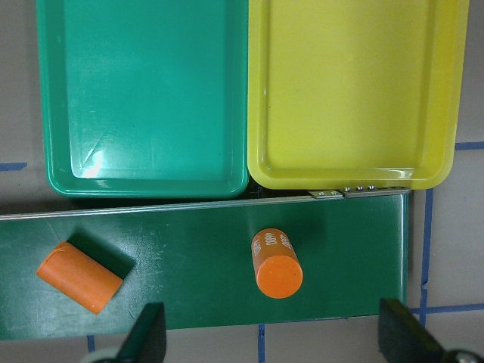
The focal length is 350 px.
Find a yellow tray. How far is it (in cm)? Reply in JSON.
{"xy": [355, 79], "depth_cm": 45.6}
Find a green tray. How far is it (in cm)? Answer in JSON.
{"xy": [144, 79], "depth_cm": 44.5}
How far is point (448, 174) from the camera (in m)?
0.482
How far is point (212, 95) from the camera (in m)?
0.451
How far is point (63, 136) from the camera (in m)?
0.444
